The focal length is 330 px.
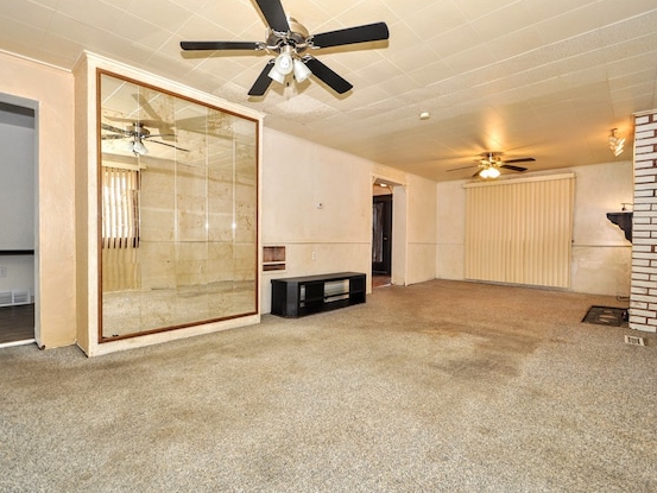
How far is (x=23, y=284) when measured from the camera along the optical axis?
201 inches

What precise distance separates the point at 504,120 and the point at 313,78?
2807 mm

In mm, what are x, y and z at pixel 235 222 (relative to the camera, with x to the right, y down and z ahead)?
(-1198, -306, 4159)

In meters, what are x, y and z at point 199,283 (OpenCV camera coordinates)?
(-1.53, 0.43, 3.79)

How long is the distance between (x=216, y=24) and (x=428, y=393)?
3228 millimetres

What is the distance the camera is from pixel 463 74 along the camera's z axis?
10.8ft

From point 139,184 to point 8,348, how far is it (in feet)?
6.75

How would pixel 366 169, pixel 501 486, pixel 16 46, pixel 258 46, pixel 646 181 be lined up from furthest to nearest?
pixel 366 169 > pixel 646 181 > pixel 16 46 > pixel 258 46 > pixel 501 486

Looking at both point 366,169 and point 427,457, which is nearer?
point 427,457

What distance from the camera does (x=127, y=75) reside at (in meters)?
3.17

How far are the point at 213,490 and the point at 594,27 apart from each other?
12.9 ft

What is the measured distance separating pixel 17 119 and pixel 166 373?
4.88 metres

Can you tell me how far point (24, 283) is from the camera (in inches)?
202

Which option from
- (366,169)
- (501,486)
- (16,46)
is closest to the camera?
(501,486)

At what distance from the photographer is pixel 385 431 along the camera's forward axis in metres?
1.88

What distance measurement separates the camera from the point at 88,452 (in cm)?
165

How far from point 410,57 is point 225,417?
10.7ft

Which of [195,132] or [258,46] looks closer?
[258,46]

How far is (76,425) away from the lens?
1879 mm

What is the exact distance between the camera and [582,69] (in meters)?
3.18

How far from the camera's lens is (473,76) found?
3327 millimetres

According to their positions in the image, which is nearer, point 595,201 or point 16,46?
point 16,46

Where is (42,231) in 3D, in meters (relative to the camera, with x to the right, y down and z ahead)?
(-2.82, -0.15, 3.13)
